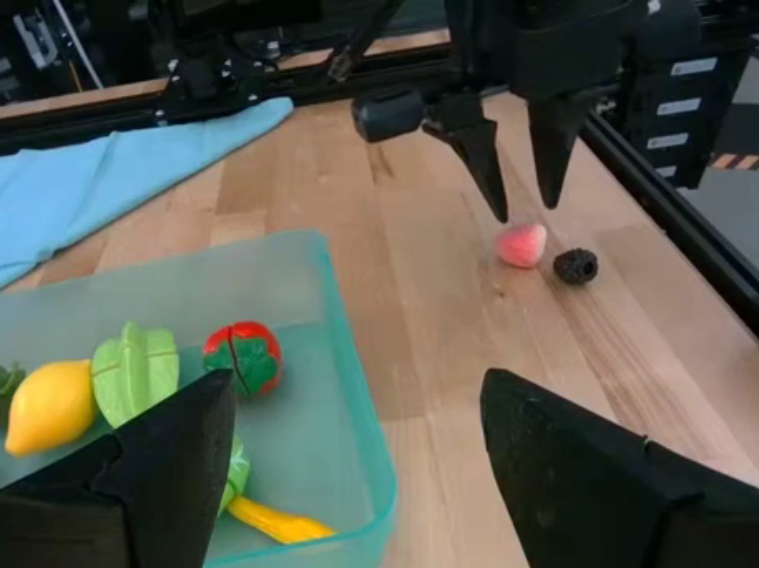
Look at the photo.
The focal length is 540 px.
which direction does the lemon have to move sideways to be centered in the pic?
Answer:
right
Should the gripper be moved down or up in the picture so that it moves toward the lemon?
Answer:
down
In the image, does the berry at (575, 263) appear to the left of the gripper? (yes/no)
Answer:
no
